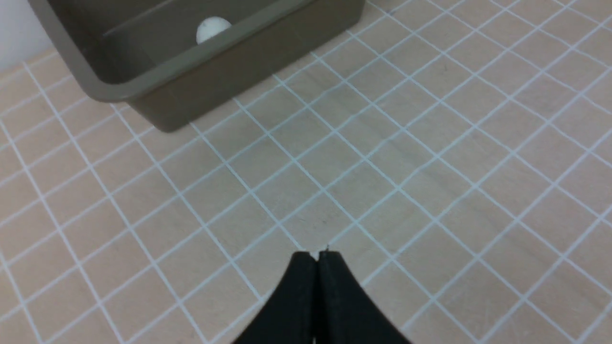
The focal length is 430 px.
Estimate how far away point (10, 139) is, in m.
0.406
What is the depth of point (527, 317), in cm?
28.8
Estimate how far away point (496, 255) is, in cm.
31.3
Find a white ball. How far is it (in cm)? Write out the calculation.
Pixel: (217, 23)
Edge pixels: (196, 34), (224, 19)
Size in the image = √((224 - 196)² + (34 - 19)²) = 32 px
Physical size ≈ 3.0 cm
Distance from the camera = focal length · physical size / size in the image = 430 · 3.0 / 32 = 40.3 cm
